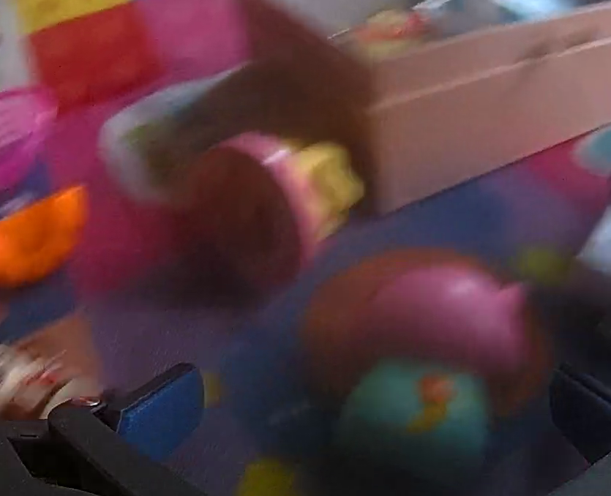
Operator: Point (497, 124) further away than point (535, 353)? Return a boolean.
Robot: true
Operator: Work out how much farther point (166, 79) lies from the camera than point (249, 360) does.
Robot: 18.6 centimeters behind.
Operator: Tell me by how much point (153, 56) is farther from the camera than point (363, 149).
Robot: by 17.7 centimeters
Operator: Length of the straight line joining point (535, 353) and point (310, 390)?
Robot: Close to 7.3 centimeters.
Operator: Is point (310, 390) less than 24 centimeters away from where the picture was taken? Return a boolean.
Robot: true
